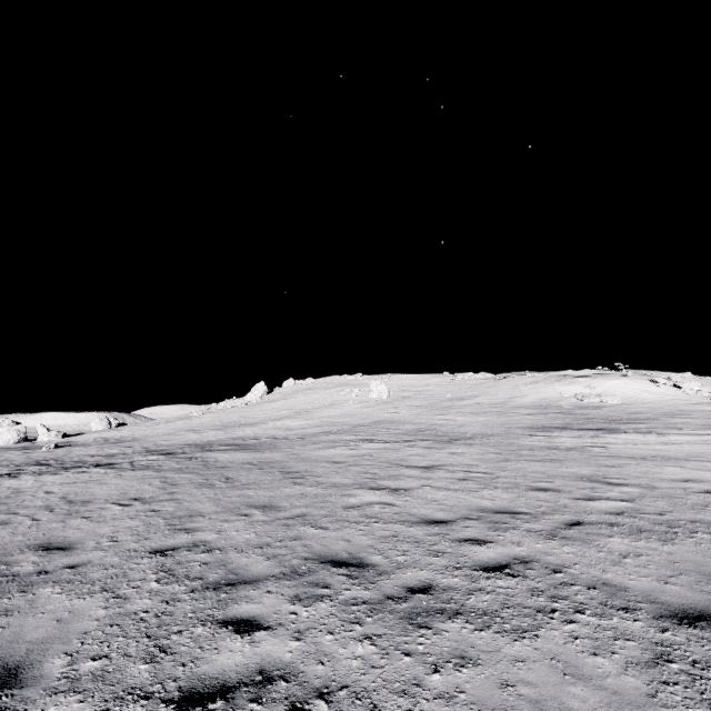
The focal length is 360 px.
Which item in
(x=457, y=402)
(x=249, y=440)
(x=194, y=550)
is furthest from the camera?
(x=457, y=402)

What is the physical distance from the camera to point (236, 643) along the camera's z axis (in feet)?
12.8

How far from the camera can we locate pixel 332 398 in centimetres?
4762

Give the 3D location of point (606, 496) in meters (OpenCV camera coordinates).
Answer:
(6.24, 3.50, 8.85)

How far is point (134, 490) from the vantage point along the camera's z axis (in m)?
11.6

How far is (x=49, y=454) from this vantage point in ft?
85.8

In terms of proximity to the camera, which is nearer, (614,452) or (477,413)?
(614,452)

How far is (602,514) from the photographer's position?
298 inches

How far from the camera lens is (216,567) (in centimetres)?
583

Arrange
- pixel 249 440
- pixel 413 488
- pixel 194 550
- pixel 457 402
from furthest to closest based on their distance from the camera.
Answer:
pixel 457 402 → pixel 249 440 → pixel 413 488 → pixel 194 550

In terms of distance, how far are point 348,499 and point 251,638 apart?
18.6 feet

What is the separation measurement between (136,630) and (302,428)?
1065 inches

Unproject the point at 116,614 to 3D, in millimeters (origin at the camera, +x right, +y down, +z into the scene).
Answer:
(-3067, 3323, 4555)

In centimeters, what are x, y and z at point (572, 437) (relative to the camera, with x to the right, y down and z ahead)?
(1101, 414, 1802)

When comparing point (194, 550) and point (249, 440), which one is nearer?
point (194, 550)

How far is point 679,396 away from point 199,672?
38663 millimetres

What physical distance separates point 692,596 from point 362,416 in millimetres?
30240

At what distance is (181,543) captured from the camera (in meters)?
6.91

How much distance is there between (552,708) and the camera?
2912 mm

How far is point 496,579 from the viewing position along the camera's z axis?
16.6ft

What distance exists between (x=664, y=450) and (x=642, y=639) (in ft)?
46.2

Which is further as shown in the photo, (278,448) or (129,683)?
(278,448)

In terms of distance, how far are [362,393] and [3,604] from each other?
4330 centimetres
